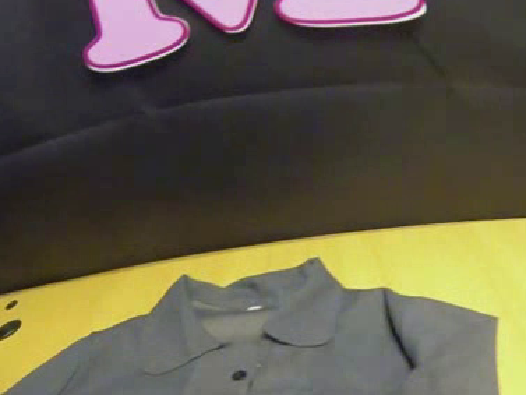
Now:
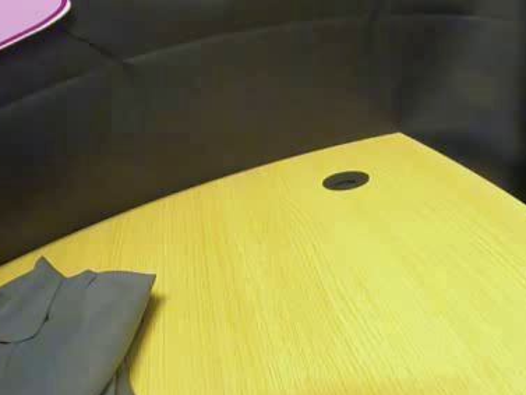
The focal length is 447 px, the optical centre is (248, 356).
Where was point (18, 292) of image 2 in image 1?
[292, 290]
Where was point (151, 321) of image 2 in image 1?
[477, 360]
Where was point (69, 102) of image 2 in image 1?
[384, 106]
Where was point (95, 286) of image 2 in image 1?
[416, 311]
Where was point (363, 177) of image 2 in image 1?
out of view
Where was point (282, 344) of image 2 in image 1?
out of view
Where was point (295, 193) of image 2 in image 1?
out of view
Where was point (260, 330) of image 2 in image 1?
out of view
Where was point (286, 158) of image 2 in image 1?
out of view
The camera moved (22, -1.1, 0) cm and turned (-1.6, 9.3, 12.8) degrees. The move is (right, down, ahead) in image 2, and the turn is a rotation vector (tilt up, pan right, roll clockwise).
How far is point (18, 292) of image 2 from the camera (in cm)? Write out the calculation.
In image 1: (292, 290)
Lens distortion: too large to triangulate
Depth ≈ 48.8 cm
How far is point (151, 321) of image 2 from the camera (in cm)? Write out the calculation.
In image 1: (477, 360)
Lens distortion: too large to triangulate
Depth ≈ 38.3 cm
